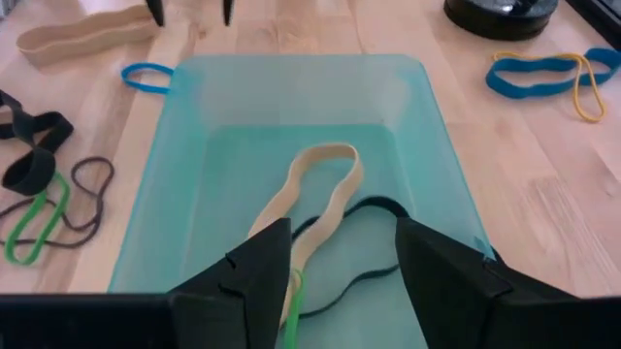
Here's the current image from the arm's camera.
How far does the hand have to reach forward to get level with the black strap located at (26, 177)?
0.112 metres.
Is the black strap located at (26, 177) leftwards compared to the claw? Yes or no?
Yes.
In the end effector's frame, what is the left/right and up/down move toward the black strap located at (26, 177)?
Left by 0.215 metres; down by 0.023 metres.
